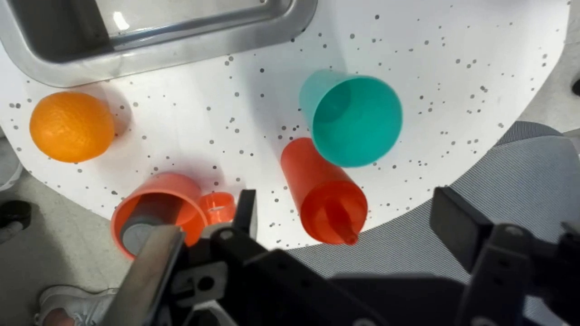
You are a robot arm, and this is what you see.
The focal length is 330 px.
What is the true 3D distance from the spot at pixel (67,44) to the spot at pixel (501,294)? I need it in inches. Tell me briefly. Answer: It comes to 10.4 in.
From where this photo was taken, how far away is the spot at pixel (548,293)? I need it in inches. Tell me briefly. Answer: Somewhere near 4.5 in.
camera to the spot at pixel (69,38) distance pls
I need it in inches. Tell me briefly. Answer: Roughly 8.7 in from the viewpoint.
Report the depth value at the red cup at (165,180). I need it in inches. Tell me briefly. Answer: About 8.4 in from the camera.
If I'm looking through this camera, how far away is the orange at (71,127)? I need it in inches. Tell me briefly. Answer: Around 7.0 in.
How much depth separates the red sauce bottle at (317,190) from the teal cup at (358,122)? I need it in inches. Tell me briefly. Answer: Roughly 1.0 in.
